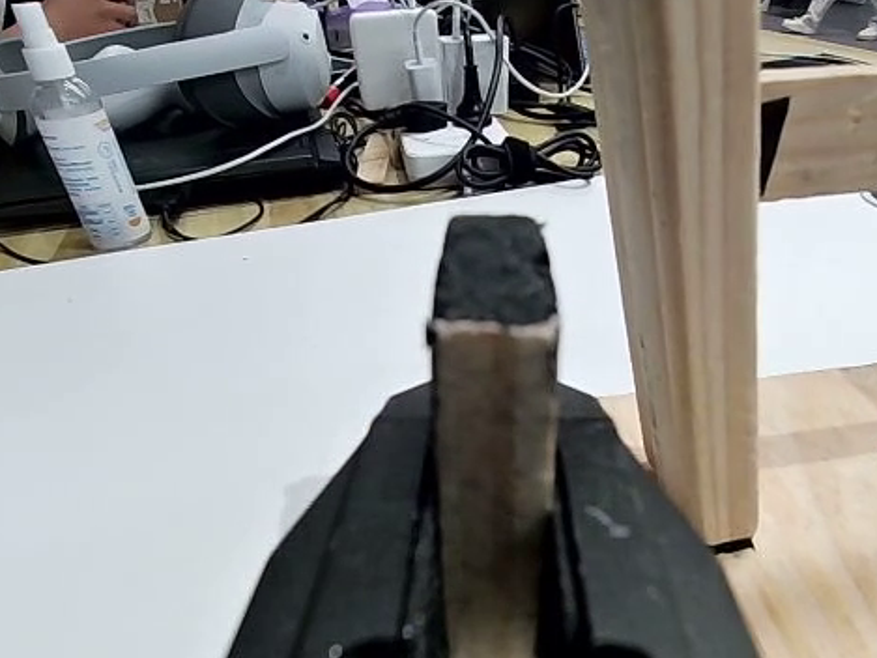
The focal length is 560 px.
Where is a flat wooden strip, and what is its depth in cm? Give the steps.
Pixel: (492, 529)
Opposite edges: (438, 514), (548, 514)
Size in pixels = 548 - 438 = 110 px
Real size ≈ 1.2 cm
Distance from the camera = focal length · real size / size in pixels = 560 · 1.2 / 110 = 6.1 cm
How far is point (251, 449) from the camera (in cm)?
22.5
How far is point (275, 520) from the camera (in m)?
0.199
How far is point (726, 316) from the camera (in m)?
0.115
